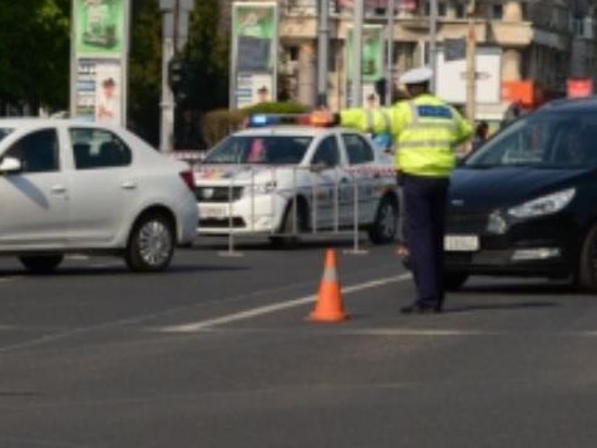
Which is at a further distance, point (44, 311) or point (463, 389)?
point (44, 311)

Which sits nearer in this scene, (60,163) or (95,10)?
(60,163)

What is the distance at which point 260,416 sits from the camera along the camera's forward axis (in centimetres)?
1393

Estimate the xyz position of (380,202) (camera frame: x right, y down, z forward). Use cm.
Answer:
(108, -28, 3899)

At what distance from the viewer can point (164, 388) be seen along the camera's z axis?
15487 millimetres

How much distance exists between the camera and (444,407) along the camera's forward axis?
14.4 metres

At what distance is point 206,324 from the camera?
21085 millimetres

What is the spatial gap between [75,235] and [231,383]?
12.7m

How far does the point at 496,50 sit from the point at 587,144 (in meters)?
47.4

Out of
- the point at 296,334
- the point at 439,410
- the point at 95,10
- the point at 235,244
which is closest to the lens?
the point at 439,410

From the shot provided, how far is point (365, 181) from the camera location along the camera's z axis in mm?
38670

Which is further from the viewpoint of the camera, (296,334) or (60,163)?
(60,163)

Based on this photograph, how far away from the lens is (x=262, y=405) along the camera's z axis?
47.5 ft

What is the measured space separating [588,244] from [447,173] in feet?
10.2

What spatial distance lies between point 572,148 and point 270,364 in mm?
8578

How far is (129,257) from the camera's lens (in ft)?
95.3

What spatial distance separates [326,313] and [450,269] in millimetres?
3431

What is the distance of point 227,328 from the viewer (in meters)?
20.6

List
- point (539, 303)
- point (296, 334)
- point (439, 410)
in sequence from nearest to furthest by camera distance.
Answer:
point (439, 410)
point (296, 334)
point (539, 303)

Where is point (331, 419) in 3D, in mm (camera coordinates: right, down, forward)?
(154, 908, 13747)

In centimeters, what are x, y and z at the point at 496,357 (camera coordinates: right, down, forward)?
(119, 80, 1783)

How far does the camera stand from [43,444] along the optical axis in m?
12.6

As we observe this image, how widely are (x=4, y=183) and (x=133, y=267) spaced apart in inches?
78.7
